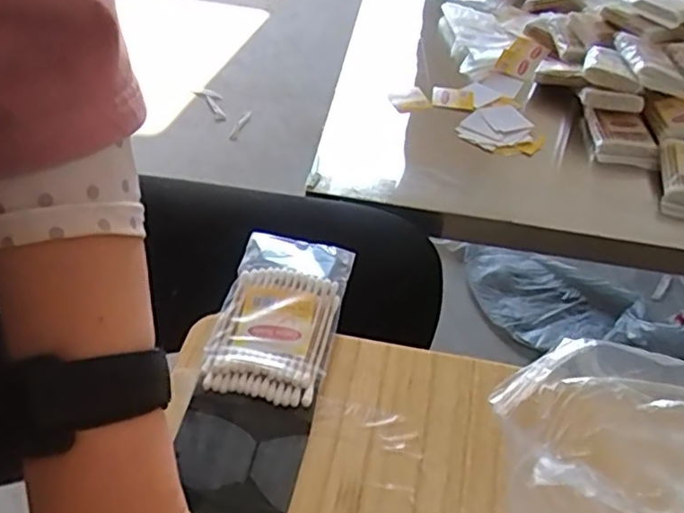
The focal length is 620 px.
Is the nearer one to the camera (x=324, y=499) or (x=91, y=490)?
(x=91, y=490)

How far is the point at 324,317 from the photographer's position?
1.164ft

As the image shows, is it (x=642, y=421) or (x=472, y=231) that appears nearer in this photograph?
(x=642, y=421)

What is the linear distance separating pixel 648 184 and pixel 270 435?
447 mm

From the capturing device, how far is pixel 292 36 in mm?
1745

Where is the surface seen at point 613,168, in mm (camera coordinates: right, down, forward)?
(256, -83, 585)

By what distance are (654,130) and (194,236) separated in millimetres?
443

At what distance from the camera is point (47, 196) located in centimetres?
22.5

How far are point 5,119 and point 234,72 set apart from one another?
4.569 ft

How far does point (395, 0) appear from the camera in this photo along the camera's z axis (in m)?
1.555

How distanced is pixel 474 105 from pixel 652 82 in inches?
6.72

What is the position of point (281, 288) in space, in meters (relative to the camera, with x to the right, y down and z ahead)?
(-0.035, 0.018, 0.363)

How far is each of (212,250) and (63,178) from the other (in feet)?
0.891

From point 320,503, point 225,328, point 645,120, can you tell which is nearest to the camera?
point 320,503

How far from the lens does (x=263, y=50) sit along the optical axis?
165.7 centimetres

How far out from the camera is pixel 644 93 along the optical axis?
596 millimetres

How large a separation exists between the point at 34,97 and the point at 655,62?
597 millimetres

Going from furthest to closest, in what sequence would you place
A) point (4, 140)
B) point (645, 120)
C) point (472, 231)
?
point (645, 120)
point (472, 231)
point (4, 140)

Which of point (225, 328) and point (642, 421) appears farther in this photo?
point (225, 328)

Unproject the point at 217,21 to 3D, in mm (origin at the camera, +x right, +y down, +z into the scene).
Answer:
(-336, -637, 1654)

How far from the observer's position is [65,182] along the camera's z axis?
0.228m

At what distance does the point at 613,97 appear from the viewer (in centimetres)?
60.3

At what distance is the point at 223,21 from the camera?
1663 mm
